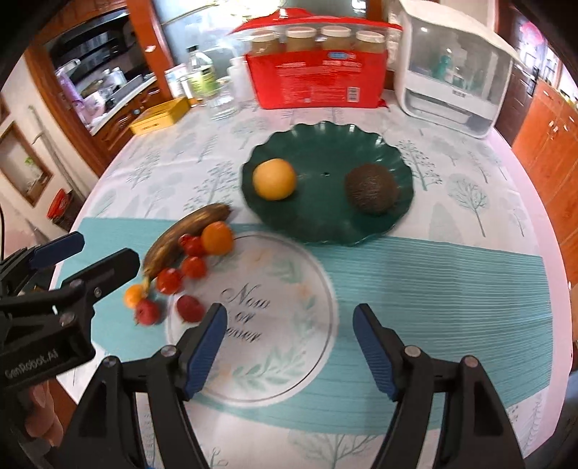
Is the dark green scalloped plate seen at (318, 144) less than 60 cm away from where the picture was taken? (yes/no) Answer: yes
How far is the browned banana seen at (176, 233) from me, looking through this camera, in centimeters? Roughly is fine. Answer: about 25 cm
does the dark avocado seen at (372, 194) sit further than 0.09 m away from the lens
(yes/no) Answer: yes
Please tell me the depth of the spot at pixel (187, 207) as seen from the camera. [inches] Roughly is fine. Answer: about 12 in
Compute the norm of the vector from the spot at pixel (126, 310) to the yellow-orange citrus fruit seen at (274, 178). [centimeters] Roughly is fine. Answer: about 28 cm
